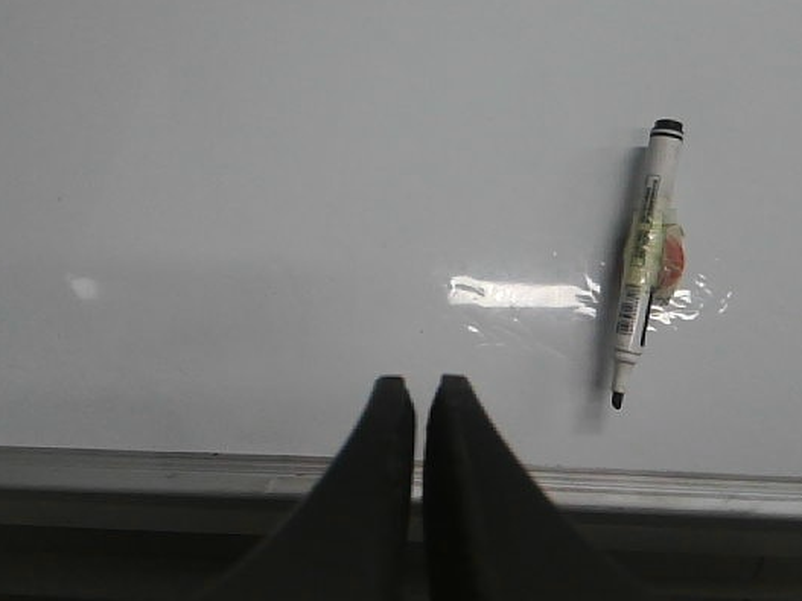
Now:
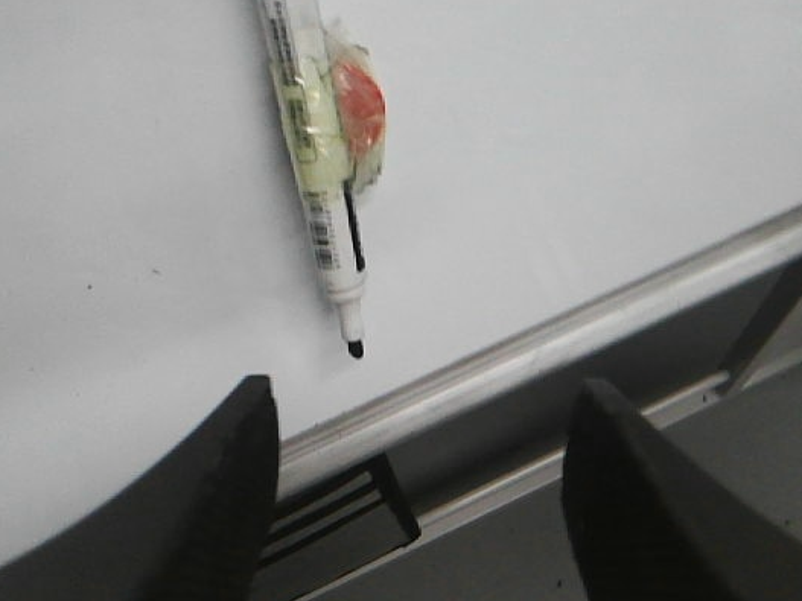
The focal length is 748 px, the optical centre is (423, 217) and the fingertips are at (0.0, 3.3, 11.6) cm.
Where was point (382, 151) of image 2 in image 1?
[675, 289]
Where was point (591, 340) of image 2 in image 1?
[775, 507]
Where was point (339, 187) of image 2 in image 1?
[649, 287]
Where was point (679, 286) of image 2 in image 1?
out of view
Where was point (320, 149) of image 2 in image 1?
[647, 260]
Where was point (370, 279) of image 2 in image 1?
[643, 364]
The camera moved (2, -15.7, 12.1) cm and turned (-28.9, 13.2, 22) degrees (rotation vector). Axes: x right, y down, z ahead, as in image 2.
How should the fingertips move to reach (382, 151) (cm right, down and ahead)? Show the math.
Same point in image 1: (675, 289)
Lens distortion: small
Corrected for the turn = (675, 289) rotated by (28.9, -13.2, -22) degrees = (444, -169)
Disparity in y = -169 - 151 = -320 px
Pixels from centre = -169 - 217 = -386 px
Depth = (focal length * move down - pixels from centre * move ahead) / disparity = (748 * (-15.7) - (-386) * 12.1) / (-320) = (-11743.6 - (-4670.6)) / (-320) = -7073 / (-320) = 22.1 cm
Right of the camera = (x - centre x) * depth / focal length = (382 - 423) * 22.1 / 748 = -1.2 cm
Down from the camera = (y - centre y) * depth / focal length = (151 - 217) * 22.1 / 748 = -2.0 cm
From the fingertips = (right, down, depth) - fingertips = (-1.2, -2.0, 22.1) - (0.0, 3.3, 11.6) = (-1.2, -5.3, 10.5) cm
Between the fingers? no
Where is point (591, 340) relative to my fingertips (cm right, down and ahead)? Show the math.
Same point in image 1: (775, 507)
Lens distortion: small
Corrected for the turn = (775, 507) rotated by (28.9, -13.2, -22) degrees = (582, 11)
Disparity in y = 11 - 340 = -329 px
Pixels from centre = 11 - 217 = -206 px
Depth = (focal length * move down - pixels from centre * move ahead) / disparity = (748 * (-15.7) - (-206) * 12.1) / (-329) = (-11743.6 - (-2492.6)) / (-329) = -9251 / (-329) = 28.1 cm
Right of the camera = (x - centre x) * depth / focal length = (591 - 423) * 28.1 / 748 = 6.3 cm
Down from the camera = (y - centre y) * depth / focal length = (340 - 217) * 28.1 / 748 = 4.6 cm
From the fingertips = (right, down, depth) - fingertips = (6.3, 4.6, 28.1) - (0.0, 3.3, 11.6) = (6.3, 1.3, 16.5) cm
Between the fingers? no
